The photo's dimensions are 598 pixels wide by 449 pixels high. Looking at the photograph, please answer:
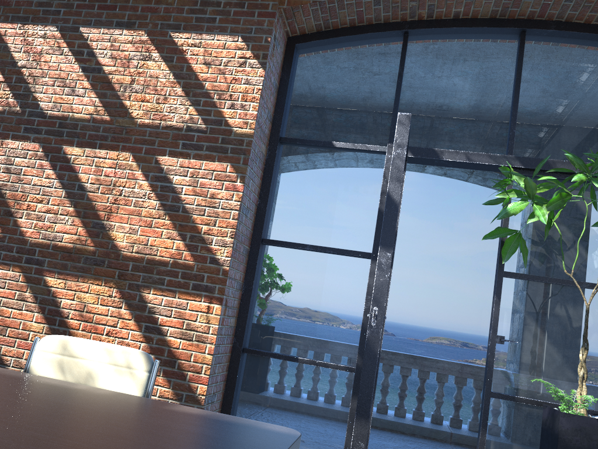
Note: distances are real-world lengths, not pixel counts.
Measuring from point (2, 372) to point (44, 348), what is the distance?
366 millimetres

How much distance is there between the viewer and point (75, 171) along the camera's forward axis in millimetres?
3853

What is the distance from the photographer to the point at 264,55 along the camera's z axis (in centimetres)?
374

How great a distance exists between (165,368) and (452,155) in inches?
99.2

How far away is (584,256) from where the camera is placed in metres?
3.58

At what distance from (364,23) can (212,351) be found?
274cm

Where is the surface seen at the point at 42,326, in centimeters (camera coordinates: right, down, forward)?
(-183, 58, 368)

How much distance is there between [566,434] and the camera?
9.11ft

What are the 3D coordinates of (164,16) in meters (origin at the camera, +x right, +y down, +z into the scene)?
(-1.03, -1.74, 3.95)

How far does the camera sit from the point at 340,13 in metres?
3.93

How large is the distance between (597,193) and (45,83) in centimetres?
420

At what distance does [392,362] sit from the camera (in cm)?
689

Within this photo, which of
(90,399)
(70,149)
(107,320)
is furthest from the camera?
(70,149)

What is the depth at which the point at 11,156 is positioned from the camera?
397cm

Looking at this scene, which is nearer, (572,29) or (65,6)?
(572,29)

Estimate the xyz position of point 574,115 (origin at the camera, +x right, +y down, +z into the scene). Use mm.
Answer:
(1999, -941, 3757)

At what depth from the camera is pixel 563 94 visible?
3.80 metres

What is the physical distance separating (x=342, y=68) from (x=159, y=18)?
1464mm

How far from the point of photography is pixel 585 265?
357 centimetres

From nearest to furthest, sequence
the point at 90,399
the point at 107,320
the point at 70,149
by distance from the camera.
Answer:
the point at 90,399 < the point at 107,320 < the point at 70,149

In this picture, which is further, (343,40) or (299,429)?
(343,40)

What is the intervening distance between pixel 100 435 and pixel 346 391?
8.95ft
